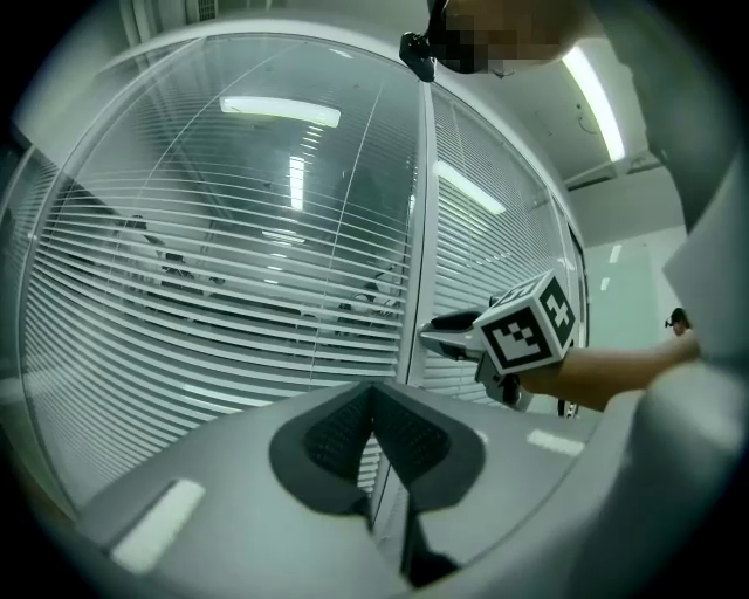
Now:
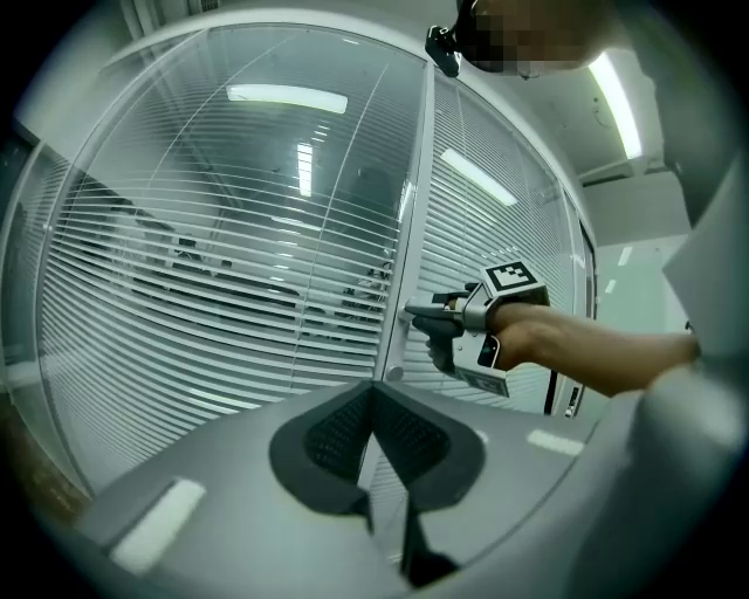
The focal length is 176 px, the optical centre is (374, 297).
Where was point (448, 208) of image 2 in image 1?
[443, 218]
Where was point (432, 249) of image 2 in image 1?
[429, 259]
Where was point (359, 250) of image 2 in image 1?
[357, 263]
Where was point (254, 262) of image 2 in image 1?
[248, 278]
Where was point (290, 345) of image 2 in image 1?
[290, 366]
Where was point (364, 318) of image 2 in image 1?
[362, 335]
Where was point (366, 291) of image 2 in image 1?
[363, 306]
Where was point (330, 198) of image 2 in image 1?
[326, 207]
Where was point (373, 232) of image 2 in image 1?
[374, 243]
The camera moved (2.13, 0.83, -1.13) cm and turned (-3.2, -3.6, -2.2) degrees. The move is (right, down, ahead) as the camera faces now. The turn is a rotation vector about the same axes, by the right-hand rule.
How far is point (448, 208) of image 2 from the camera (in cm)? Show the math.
Same point in image 1: (443, 218)
Lens distortion: too large to triangulate
Depth ~ 39.3 cm
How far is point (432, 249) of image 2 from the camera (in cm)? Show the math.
Same point in image 1: (429, 259)
Lens distortion: small
Corrected for the turn = (429, 259) rotated by (3.2, 3.6, 2.2) degrees = (444, 250)
Shift in x = 444 - 432 = 12 px
Pixels from centre = 444 - 374 = 70 px
Depth = (focal length * move right - pixels from centre * move ahead) / shift = (176 * 2.13 - 70 * (-1.13)) / 12 = (374.88 - (-79.1)) / 12 = 453.98 / 12 = 37.8 cm
